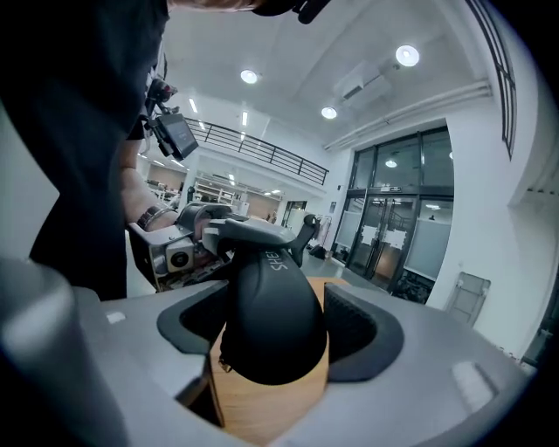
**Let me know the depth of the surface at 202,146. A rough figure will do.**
Approx. 3.62 m

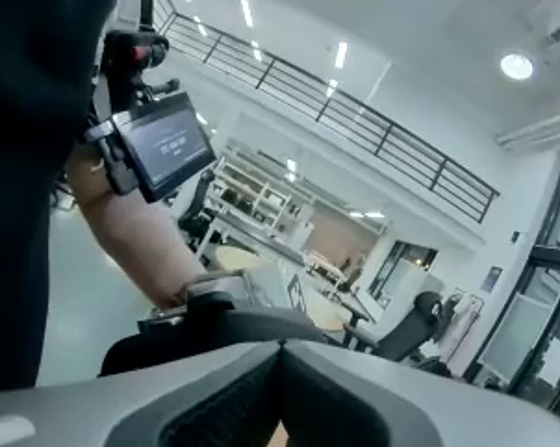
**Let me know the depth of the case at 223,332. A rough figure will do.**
Approx. 0.14 m

